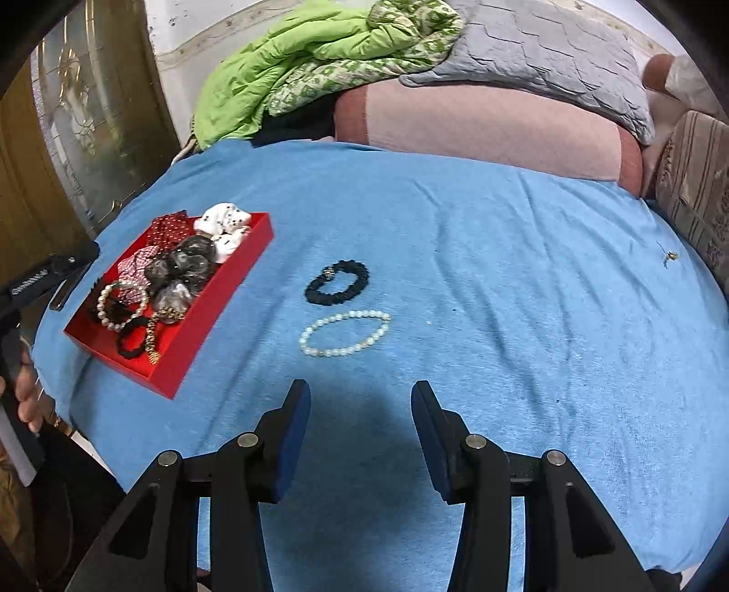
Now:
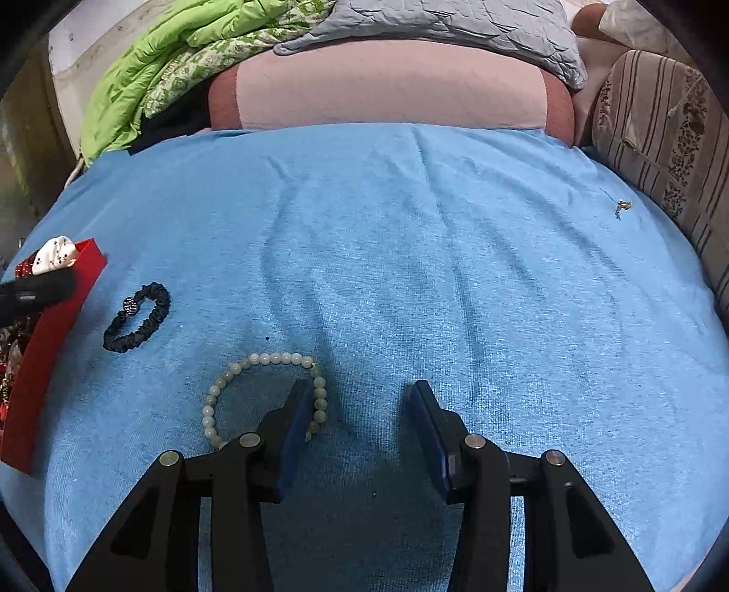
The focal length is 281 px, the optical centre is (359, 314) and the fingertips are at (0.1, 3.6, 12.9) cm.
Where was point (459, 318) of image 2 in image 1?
[560, 316]
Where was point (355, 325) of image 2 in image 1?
[506, 310]
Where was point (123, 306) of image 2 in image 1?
[322, 273]
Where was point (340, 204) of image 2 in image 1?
[482, 232]
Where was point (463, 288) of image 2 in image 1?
[561, 300]
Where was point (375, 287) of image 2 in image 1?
[513, 291]
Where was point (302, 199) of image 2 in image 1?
[456, 224]
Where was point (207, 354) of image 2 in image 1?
[413, 314]
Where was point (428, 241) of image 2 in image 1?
[540, 268]
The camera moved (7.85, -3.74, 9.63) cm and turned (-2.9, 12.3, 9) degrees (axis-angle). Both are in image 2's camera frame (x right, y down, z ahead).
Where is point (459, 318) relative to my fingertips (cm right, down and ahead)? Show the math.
Match in image 1: (560, 316)
Lens distortion: too large to triangulate
Depth: about 15.1 cm
Right of the camera: about 5.7 cm
Down from the camera: about 0.2 cm
From the fingertips = (right, down, depth) - fingertips = (5.7, 0.2, 15.1) - (0.1, 3.6, 12.9) = (5.6, -3.4, 2.2) cm
Between the fingers? no
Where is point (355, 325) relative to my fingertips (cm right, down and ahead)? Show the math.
Match in image 1: (506, 310)
Lens distortion: too large to triangulate
Depth: about 15.0 cm
Right of the camera = (x - centre x) * depth / focal length = (355 - 359) * 15.0 / 281 = -0.2 cm
Down from the camera = (y - centre y) * depth / focal length = (325 - 314) * 15.0 / 281 = 0.6 cm
From the fingertips = (right, down, depth) - fingertips = (-0.2, 0.6, 15.0) - (0.1, 3.6, 12.9) = (-0.3, -3.0, 2.1) cm
Between the fingers? no
